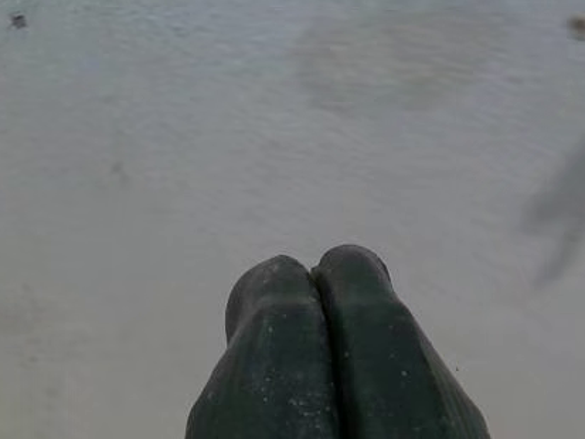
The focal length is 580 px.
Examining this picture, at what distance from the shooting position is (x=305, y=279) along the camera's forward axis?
0.090 m

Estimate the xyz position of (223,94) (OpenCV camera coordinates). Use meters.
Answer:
(-0.030, -0.054, 0.251)

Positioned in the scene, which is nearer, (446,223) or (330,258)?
(330,258)

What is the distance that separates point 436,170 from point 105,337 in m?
0.248

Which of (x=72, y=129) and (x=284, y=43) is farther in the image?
(x=72, y=129)

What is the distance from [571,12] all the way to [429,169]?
0.239 feet

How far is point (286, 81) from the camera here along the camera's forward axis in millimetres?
238

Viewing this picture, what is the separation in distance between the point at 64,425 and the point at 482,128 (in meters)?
0.403

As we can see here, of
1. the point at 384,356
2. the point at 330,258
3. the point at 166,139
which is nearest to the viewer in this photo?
the point at 384,356

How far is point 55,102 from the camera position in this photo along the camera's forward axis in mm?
286

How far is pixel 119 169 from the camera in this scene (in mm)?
293

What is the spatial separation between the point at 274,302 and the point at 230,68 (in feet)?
0.607

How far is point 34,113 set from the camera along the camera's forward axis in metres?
0.295

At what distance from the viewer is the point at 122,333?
362 mm

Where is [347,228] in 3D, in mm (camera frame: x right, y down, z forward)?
(25, 4, 262)

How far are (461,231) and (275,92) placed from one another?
9.7 cm

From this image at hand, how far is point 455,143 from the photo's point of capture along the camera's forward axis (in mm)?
226

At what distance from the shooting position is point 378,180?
9.64 inches

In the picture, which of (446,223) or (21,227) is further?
(21,227)

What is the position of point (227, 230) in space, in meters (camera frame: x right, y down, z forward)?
(-0.033, 0.005, 0.288)

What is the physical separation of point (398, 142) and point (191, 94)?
0.093 metres

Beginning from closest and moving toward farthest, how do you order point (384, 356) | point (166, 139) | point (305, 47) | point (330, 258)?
point (384, 356) → point (330, 258) → point (305, 47) → point (166, 139)

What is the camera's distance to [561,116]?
20.7 cm
